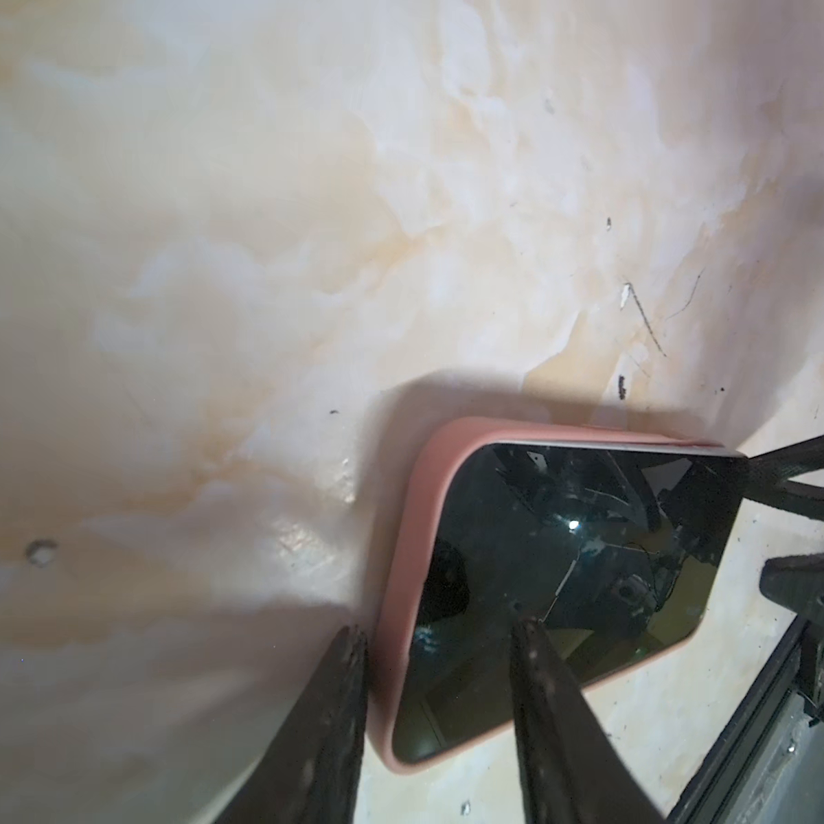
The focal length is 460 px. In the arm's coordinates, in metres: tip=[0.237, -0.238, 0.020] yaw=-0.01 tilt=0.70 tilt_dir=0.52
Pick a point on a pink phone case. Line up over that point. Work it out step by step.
Pink phone case: at (403, 570)
Where the gripper would land: (431, 656)
Error right in the picture ≈ -0.005 m
Error up in the picture ≈ 0.017 m
Picture right, in the arm's axes = (cos(yaw), sin(yaw)) = (cos(-0.01), sin(-0.01)) = (1.000, -0.010)
Picture up, in the arm's axes = (-sin(yaw), cos(yaw)) = (0.010, 1.000)
Move = error right × picture right + error up × picture up = -0.005 × (1.000, -0.010) + 0.017 × (0.010, 1.000) = (-0.005, 0.017) m
Goal = tip + move = (0.237, -0.238) + (-0.005, 0.017) = (0.232, -0.221) m
Distance to move = √((-0.005)² + 0.017²) = 0.018 m
Lined up already (within 0.02 m)? 0.018 < 0.02, so yes
